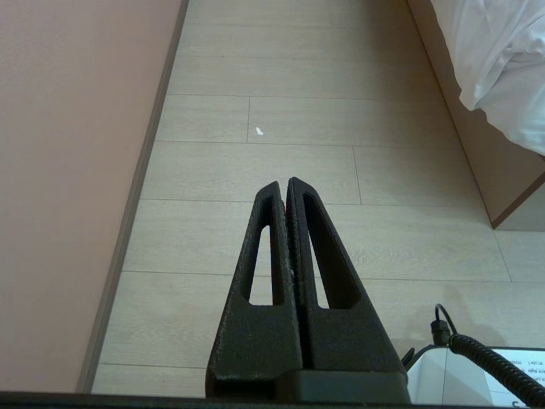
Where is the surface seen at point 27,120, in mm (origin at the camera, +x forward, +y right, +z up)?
(489, -336, 116)

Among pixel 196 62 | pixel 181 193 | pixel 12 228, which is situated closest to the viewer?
pixel 12 228

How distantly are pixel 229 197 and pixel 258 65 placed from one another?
0.532 metres

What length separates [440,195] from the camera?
0.955m

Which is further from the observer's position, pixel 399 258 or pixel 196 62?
pixel 196 62

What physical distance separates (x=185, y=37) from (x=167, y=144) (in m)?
0.503

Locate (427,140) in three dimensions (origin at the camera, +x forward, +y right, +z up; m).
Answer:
(1.062, 0.433, 0.180)

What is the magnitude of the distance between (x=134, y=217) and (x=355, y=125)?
0.660 m

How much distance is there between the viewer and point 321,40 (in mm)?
1312

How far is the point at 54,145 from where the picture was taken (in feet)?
1.821

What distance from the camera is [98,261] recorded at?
0.713m

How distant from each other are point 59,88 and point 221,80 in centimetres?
66.4

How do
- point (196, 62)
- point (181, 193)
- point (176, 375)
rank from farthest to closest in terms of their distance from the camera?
1. point (196, 62)
2. point (181, 193)
3. point (176, 375)

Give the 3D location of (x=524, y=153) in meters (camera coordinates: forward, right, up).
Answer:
(0.789, 0.518, 0.104)

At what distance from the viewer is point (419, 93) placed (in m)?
1.168

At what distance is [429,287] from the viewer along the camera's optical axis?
818 millimetres

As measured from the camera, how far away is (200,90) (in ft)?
3.750

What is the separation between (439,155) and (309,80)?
451 mm

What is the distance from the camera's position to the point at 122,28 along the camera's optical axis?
81.1 cm

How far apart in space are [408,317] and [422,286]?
8.1 cm

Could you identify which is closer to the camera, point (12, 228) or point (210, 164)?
point (12, 228)

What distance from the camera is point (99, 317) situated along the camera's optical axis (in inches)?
27.93
